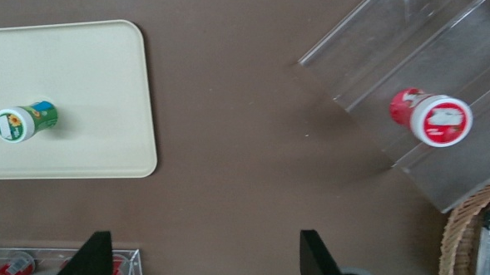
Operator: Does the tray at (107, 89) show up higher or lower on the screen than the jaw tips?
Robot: The tray at (107, 89) is higher in the image.
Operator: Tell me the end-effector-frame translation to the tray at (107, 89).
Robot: You'd move 19.4 cm to the left, 6.0 cm up and 39.3 cm forward.
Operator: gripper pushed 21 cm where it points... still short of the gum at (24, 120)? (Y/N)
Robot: Y
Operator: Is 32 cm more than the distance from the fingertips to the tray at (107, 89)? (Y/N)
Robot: N
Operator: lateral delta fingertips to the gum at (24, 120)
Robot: From here, 29.7 cm to the left.
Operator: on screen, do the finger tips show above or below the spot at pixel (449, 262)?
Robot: The finger tips appear above the spot at pixel (449, 262) in the shot.
